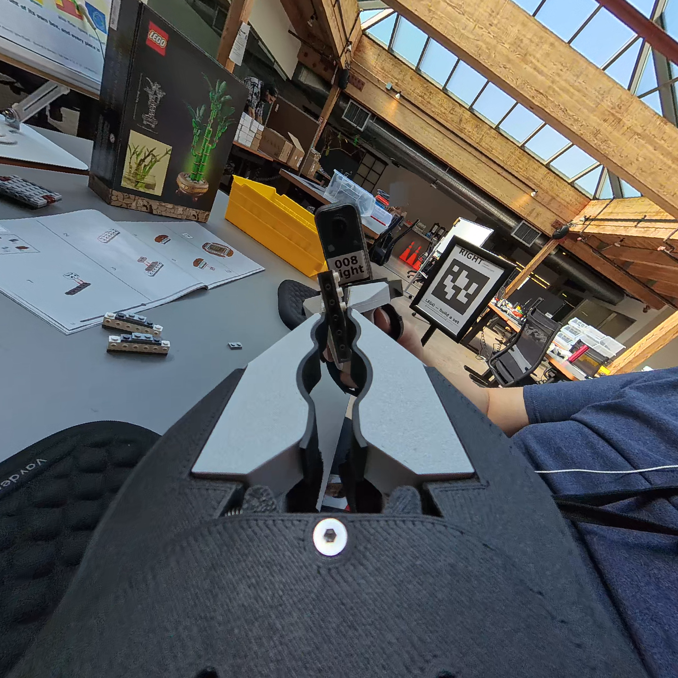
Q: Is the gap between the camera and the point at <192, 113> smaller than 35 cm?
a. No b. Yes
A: a
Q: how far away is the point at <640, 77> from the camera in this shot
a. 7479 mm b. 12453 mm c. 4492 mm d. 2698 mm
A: c
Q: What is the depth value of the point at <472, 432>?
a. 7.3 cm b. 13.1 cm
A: a
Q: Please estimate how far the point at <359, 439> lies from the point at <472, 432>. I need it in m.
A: 0.029 m.
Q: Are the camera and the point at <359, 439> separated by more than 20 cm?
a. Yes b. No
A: b
